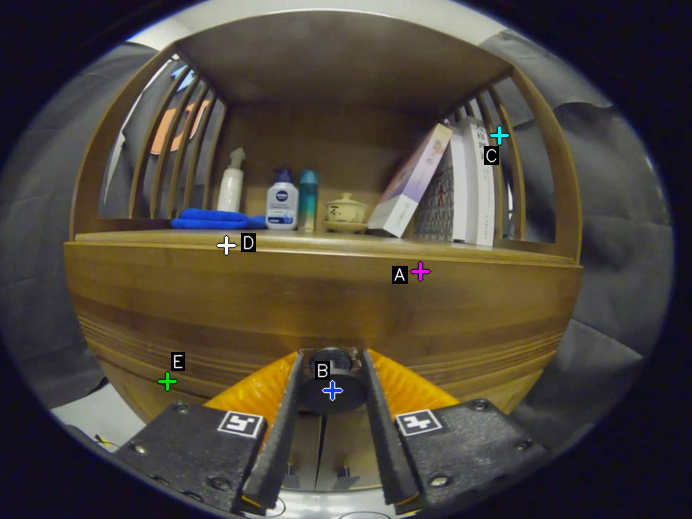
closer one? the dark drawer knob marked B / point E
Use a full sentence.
The dark drawer knob marked B and point E differ in depth, and the closer of them is the dark drawer knob marked B.
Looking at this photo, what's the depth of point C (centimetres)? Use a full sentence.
From the viewpoint of this photo, point C is 27.2 cm away.
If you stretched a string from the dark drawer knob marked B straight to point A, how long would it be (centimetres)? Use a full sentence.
The straight-line distance between the dark drawer knob marked B and point A is 9.5 cm.
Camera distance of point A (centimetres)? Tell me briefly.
Point A sits 13.8 cm from the camera.
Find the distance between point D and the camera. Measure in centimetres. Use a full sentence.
Seen from the camera, point D lies at a depth of 12.6 cm.
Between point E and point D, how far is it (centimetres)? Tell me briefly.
Point D and point E are 15.8 cm apart.
